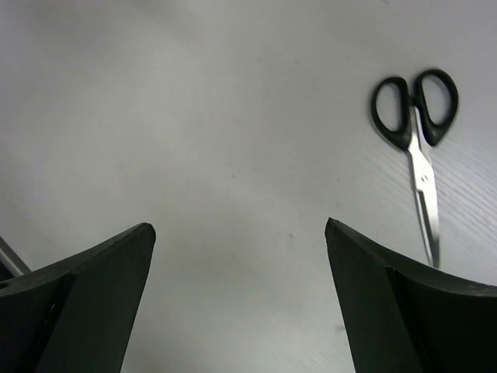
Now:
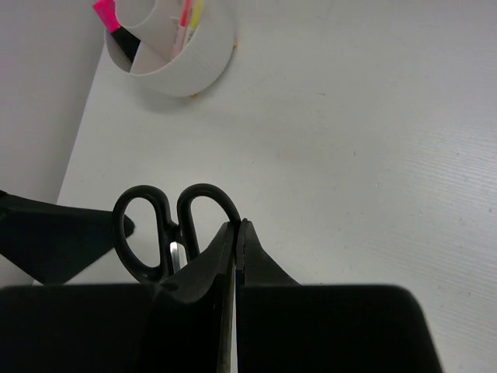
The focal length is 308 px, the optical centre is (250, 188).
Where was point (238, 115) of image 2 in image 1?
out of view
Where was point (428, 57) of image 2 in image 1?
out of view
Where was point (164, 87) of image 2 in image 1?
out of view
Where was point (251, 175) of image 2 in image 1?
[252, 75]
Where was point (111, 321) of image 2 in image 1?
on the gripper
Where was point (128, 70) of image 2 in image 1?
out of view
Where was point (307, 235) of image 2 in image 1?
[296, 173]
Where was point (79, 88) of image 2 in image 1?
out of view
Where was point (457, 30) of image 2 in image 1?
out of view
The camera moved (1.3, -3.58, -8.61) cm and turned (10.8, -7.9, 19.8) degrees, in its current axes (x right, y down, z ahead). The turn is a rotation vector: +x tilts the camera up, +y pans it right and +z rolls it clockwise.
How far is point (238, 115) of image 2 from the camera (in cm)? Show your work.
Match in image 1: out of view, so can't triangulate
Depth ≈ 40.1 cm
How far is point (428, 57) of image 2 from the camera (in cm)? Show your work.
Match in image 1: out of view, so can't triangulate
Depth ≈ 31.8 cm
